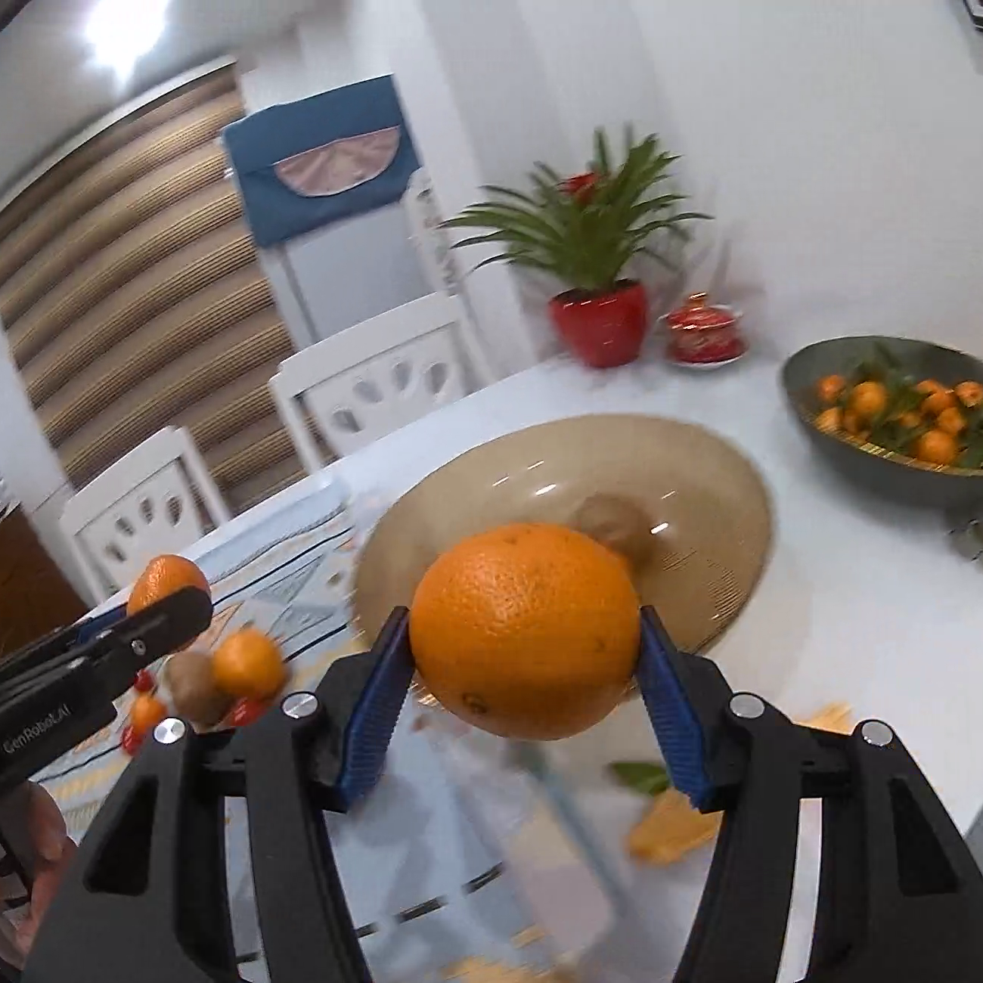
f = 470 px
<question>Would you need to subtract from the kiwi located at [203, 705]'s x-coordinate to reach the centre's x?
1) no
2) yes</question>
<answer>1)</answer>
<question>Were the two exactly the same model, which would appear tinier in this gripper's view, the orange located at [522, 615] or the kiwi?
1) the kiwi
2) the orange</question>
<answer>1)</answer>
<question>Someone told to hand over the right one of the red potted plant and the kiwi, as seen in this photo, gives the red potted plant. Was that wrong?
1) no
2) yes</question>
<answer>1)</answer>
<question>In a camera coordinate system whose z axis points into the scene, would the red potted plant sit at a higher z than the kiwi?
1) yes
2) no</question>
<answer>1)</answer>
